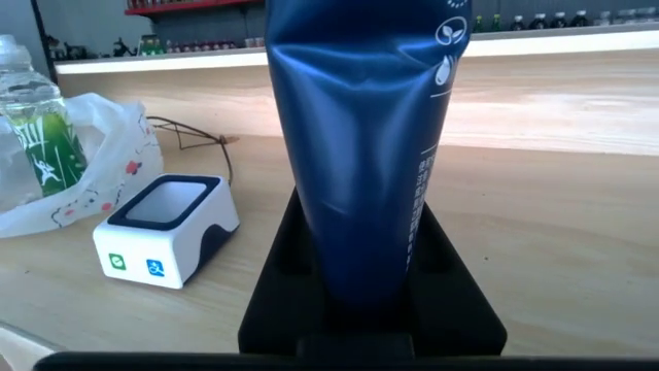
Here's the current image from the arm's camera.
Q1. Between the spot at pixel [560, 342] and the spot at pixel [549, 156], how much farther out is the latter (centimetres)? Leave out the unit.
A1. 23.5

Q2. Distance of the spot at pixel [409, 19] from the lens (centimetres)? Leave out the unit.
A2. 4.9

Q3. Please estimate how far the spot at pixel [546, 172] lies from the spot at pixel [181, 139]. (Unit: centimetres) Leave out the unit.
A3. 68.8

